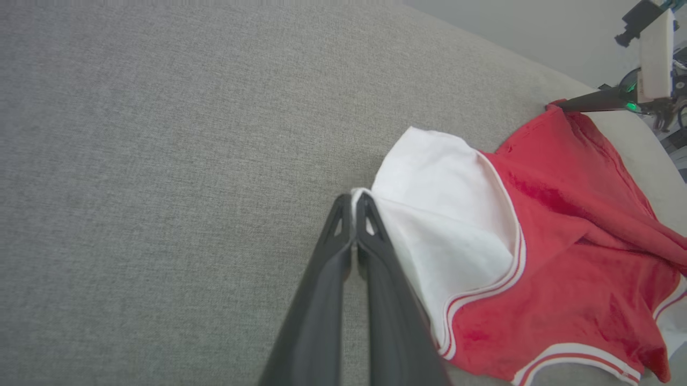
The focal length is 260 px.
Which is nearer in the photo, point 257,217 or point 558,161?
point 257,217

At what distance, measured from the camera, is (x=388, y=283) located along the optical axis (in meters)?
0.07

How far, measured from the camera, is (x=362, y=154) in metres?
0.20

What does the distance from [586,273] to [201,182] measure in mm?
332

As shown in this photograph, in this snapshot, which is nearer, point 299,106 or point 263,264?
point 263,264

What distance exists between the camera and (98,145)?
15.1 centimetres

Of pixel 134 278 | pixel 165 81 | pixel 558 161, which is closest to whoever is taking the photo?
pixel 134 278

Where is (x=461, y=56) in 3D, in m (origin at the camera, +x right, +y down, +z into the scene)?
(0.147, -0.158, 0.320)

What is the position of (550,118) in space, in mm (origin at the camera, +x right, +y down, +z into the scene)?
(250, -78, 305)

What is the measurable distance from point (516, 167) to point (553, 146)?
0.10 m

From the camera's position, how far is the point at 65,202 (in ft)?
0.45

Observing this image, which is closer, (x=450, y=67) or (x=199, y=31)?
(x=199, y=31)

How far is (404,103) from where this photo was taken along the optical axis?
24.3 cm

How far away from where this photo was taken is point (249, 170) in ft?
0.57

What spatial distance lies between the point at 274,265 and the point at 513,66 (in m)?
0.41

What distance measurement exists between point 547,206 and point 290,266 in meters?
0.24

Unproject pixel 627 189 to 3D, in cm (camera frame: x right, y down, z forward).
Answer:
(36.7, 0.8, 31.8)

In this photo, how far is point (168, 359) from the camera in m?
0.13

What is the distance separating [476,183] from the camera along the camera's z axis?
17.6 cm

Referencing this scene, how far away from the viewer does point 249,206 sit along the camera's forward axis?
165mm

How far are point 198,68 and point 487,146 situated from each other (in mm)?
262

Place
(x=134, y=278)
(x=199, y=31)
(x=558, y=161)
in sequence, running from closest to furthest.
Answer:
1. (x=134, y=278)
2. (x=199, y=31)
3. (x=558, y=161)

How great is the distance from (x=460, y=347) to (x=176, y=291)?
179mm
